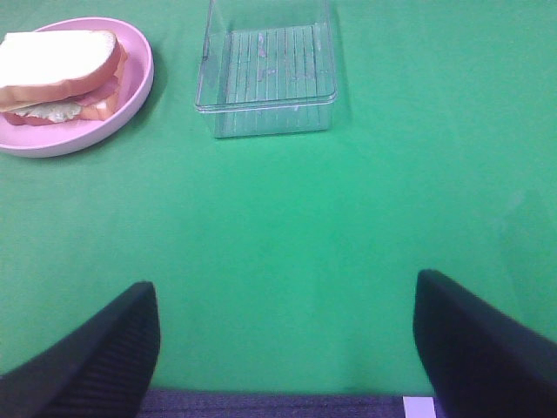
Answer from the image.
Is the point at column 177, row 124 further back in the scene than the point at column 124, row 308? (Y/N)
Y
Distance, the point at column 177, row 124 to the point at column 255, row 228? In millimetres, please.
154 millimeters
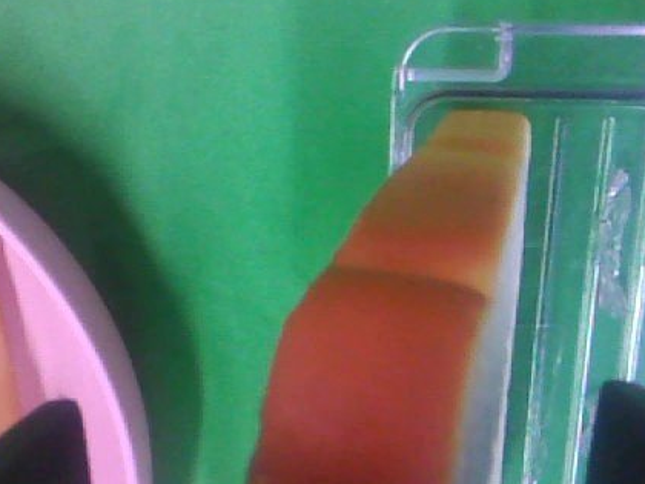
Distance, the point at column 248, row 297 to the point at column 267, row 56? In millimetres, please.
65 millimeters
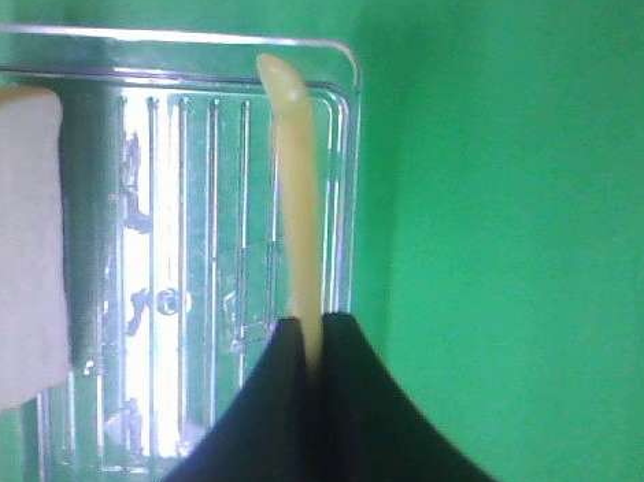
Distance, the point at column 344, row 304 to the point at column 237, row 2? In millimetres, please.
114 millimeters
